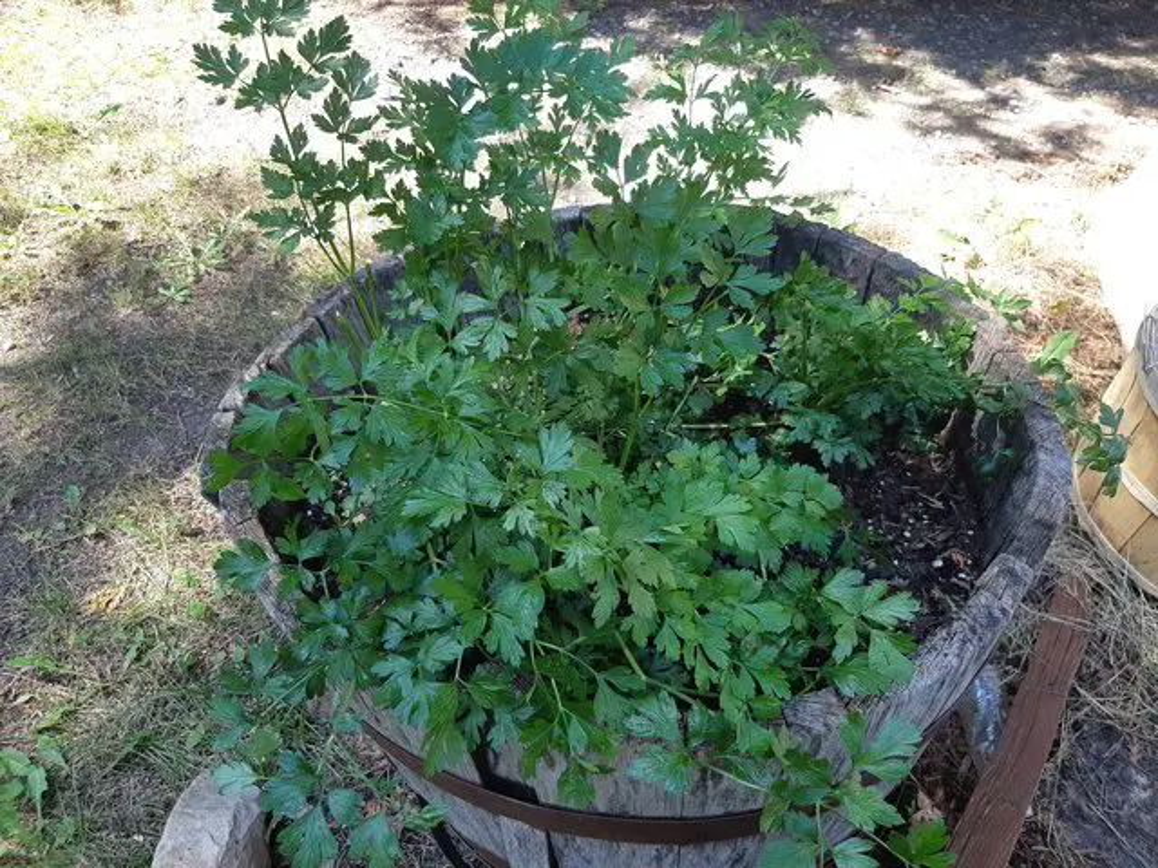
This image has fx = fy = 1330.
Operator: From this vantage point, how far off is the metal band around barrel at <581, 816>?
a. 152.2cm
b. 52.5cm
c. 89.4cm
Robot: c
